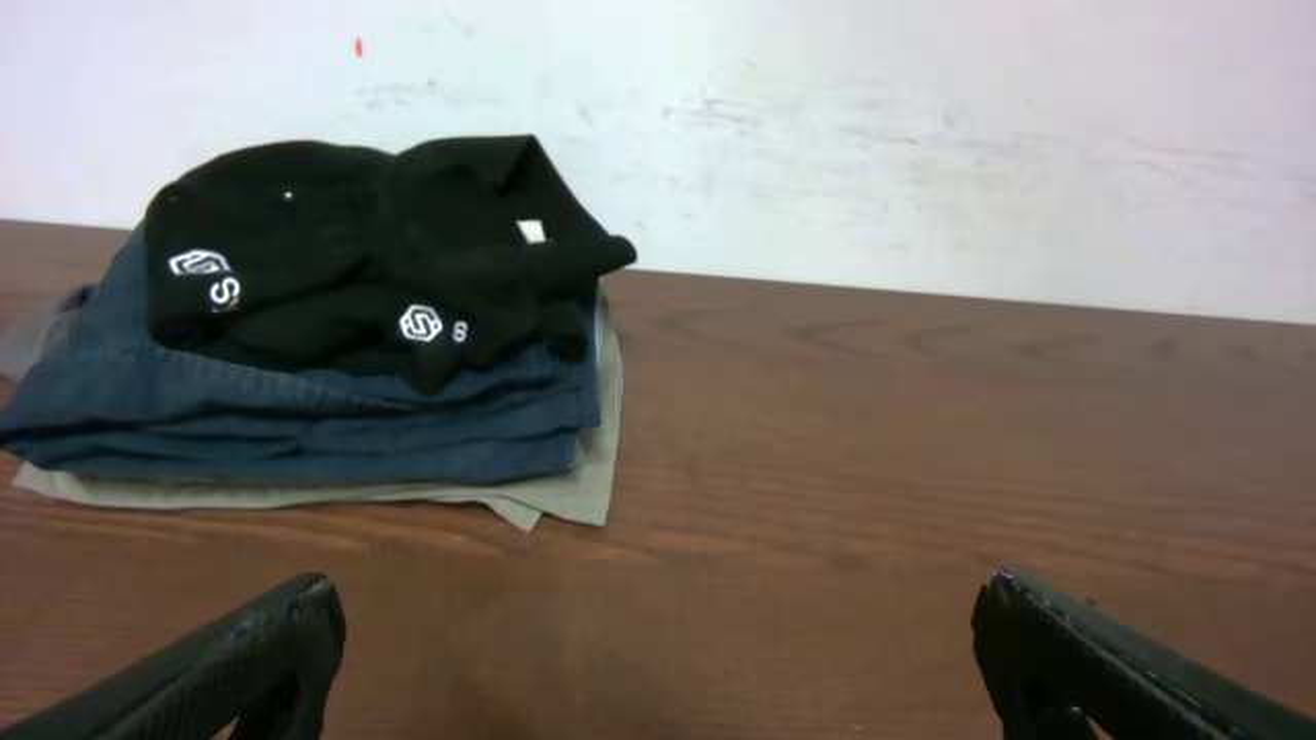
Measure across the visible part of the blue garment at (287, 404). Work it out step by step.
Real size ≈ 21.2 cm
Opposite edges: (66, 340), (530, 475)
Apparent size = √((530 − 66)² + (475 − 340)²) = 483 px
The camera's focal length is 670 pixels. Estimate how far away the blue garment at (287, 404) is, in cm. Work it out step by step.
Distance from the camera = focal length × real size / apparent size = 670 × 21.2 / 483 = 29.4 cm
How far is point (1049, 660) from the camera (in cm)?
7.9
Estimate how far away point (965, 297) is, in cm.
64.4
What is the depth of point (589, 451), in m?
0.37
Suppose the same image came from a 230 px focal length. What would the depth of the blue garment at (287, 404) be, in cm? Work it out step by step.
Distance from the camera = focal length × real size / apparent size = 230 × 21.2 / 483 = 10.1 cm
